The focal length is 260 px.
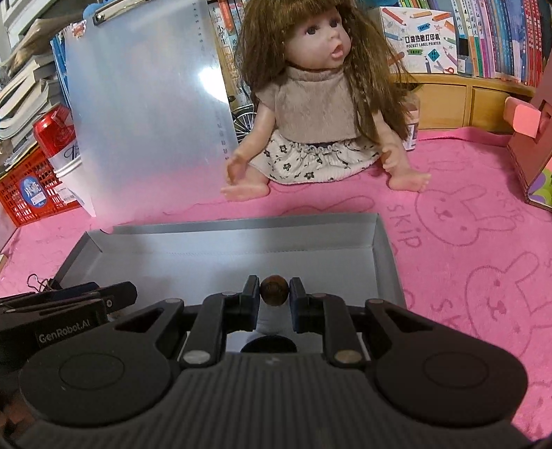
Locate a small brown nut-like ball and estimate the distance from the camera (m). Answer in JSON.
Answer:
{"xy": [274, 294], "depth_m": 0.135}

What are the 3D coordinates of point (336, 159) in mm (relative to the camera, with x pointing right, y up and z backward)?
(67, 71, -276)

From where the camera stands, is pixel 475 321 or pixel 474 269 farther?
pixel 474 269

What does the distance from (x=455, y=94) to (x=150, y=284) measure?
442 mm

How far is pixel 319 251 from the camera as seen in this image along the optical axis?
197 mm

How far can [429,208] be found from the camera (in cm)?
21.5

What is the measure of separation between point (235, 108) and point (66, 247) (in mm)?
315

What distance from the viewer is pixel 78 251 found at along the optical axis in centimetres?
22.5

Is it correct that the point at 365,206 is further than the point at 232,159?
No

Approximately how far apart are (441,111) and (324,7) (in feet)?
0.768

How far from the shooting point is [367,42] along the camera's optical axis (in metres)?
0.201

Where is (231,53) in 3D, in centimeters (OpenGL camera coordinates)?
(-5.6, 21.8, -27.6)

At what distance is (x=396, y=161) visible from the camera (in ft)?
0.746

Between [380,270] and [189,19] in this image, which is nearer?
[380,270]

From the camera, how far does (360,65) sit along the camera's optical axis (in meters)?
0.213

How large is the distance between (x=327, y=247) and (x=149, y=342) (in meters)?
0.158

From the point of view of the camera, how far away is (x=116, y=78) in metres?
0.257

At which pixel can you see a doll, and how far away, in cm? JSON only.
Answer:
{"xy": [322, 103], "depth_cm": 23.9}

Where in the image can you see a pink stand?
(534, 144)

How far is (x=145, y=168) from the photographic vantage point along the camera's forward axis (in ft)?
0.979
